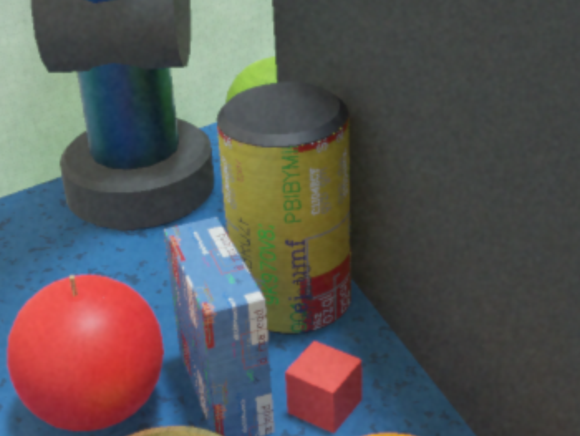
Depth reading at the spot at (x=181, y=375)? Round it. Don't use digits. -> fifty-one centimetres
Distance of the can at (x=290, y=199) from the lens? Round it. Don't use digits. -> forty-eight centimetres
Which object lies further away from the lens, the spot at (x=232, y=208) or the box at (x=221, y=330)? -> the spot at (x=232, y=208)
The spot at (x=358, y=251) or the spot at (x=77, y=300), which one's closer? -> the spot at (x=77, y=300)
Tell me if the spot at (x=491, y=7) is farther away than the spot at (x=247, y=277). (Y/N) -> N
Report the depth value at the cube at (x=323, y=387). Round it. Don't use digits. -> forty-six centimetres
